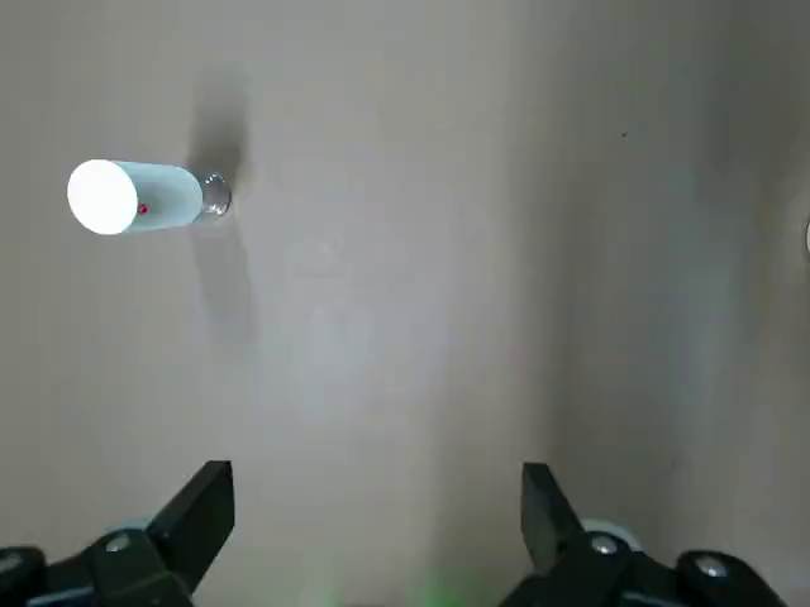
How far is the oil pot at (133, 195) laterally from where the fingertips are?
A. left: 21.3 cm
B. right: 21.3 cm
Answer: A. left: 21.3 cm
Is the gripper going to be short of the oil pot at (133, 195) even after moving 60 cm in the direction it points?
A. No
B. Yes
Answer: A. No
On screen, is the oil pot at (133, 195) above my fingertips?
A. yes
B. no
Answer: A. yes
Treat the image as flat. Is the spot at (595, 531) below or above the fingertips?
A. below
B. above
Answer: A. below
